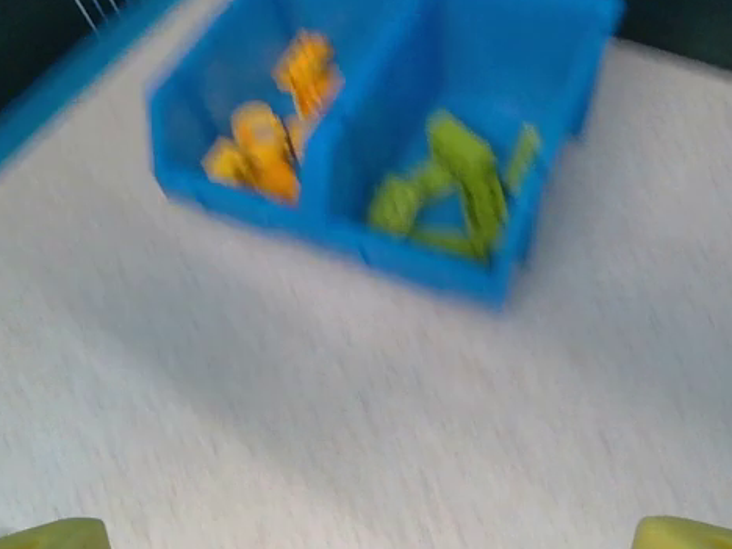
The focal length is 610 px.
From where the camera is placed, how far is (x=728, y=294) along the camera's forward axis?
449 mm

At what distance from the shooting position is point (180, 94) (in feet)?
1.651

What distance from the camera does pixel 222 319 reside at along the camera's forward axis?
1.625 feet

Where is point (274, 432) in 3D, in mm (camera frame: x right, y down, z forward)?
(-67, 115, 439)

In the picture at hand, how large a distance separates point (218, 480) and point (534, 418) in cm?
22.7

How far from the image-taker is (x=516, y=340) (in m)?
0.452

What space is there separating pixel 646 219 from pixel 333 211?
0.816 ft

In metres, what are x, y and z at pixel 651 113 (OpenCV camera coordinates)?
(0.251, -0.141, 0.549)

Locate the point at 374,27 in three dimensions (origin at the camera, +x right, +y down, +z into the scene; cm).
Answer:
(0.8, -22.7, 58.1)

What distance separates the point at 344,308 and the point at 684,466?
0.862 feet

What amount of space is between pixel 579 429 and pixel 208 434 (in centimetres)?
26.5

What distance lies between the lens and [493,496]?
1.298 feet

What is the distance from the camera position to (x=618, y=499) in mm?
384

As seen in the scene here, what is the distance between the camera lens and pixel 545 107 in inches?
21.72

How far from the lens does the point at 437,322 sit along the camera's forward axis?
0.468 metres

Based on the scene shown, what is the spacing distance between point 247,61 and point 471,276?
30.2cm

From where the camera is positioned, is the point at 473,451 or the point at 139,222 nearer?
the point at 473,451

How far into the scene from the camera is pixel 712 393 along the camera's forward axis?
413 millimetres

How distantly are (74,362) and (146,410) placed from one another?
84 mm

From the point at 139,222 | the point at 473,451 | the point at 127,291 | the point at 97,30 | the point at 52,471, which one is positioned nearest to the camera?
the point at 473,451

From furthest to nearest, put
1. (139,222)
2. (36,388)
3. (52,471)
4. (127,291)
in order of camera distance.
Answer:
(139,222)
(127,291)
(36,388)
(52,471)

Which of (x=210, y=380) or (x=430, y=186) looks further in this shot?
(x=430, y=186)

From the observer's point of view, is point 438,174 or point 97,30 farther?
point 97,30
